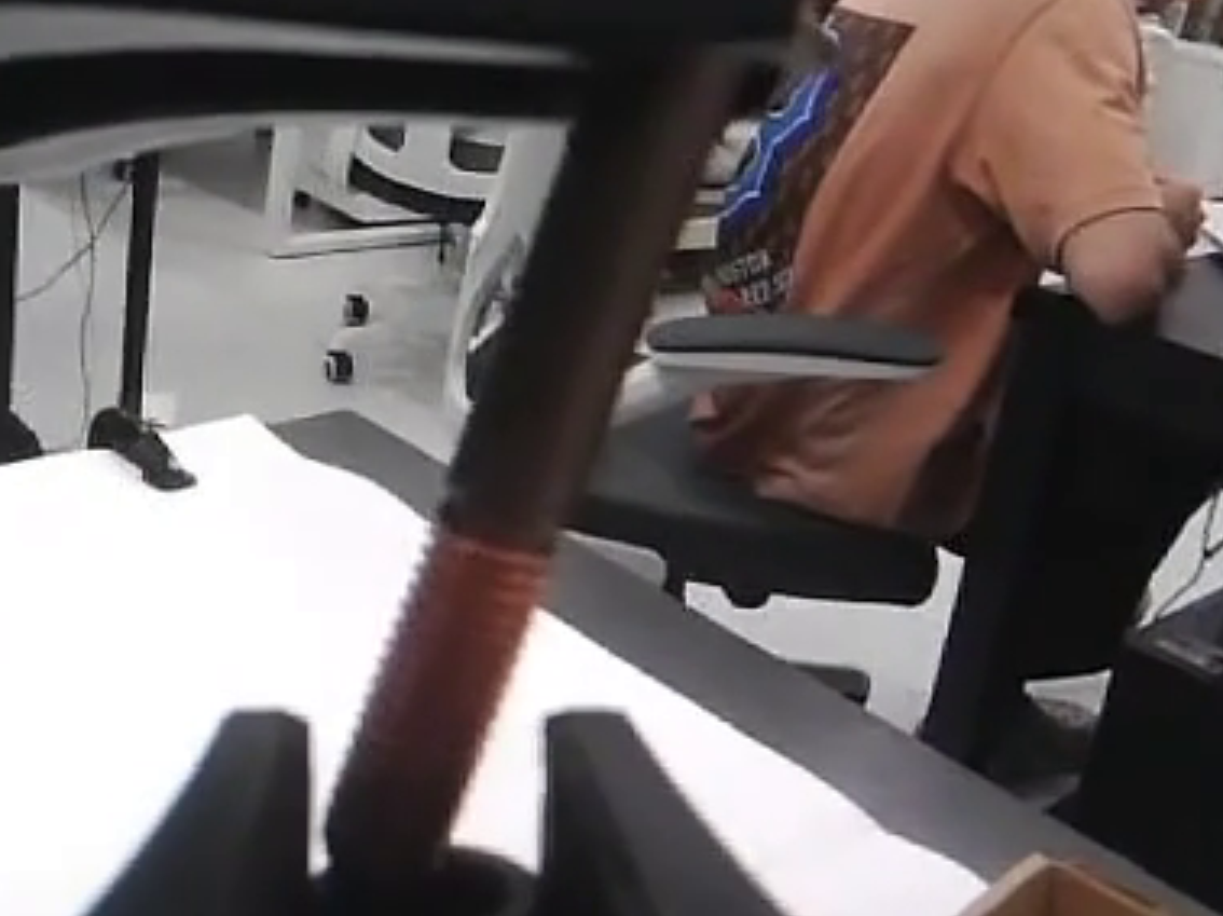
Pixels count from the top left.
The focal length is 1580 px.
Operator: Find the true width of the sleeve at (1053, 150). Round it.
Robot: 0.20 metres or so.
